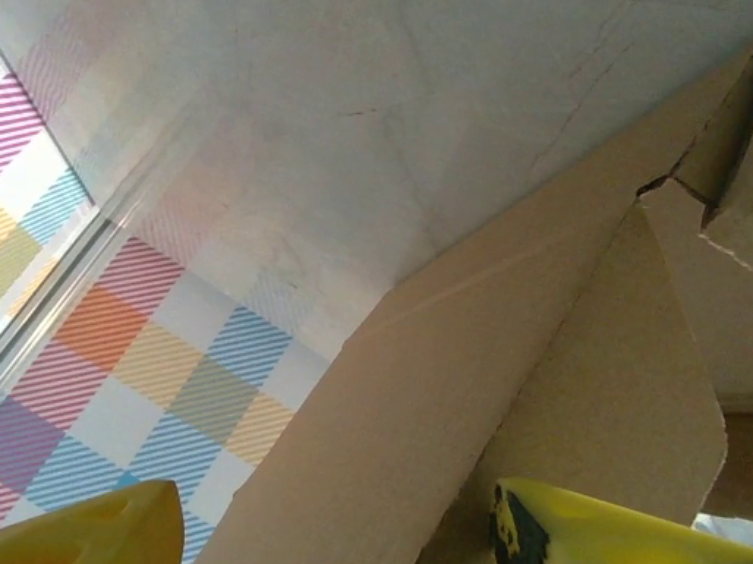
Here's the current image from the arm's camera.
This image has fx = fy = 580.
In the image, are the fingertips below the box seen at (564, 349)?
Yes.
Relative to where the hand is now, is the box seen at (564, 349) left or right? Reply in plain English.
Right for the box seen at (564, 349).
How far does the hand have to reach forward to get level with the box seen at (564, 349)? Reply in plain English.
Still 3.3 cm.
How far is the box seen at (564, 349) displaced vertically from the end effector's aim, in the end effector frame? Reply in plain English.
The box seen at (564, 349) is 1.0 cm up.
